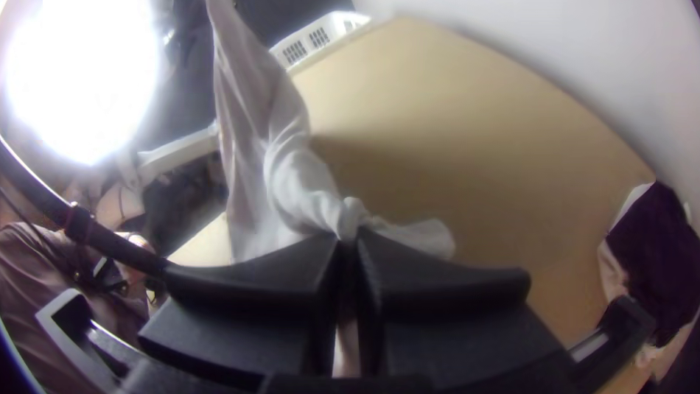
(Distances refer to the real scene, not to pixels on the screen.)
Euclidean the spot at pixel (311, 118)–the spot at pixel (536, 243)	55.5 cm.
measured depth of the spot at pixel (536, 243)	29.9 cm.
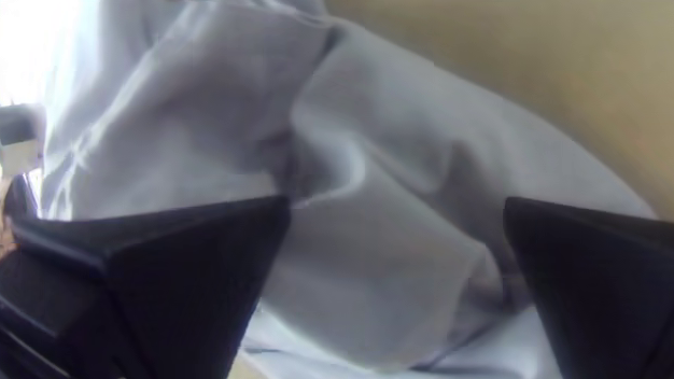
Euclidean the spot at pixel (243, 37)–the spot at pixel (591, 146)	16.0 cm.
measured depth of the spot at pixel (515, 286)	12.6 cm.
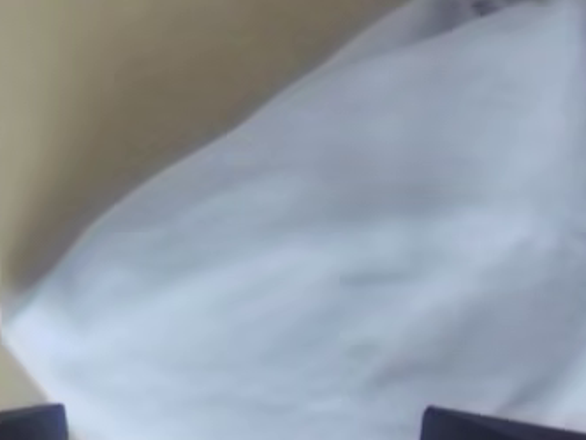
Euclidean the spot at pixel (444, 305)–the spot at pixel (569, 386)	6.2 cm.
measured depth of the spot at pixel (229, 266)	17.1 cm.
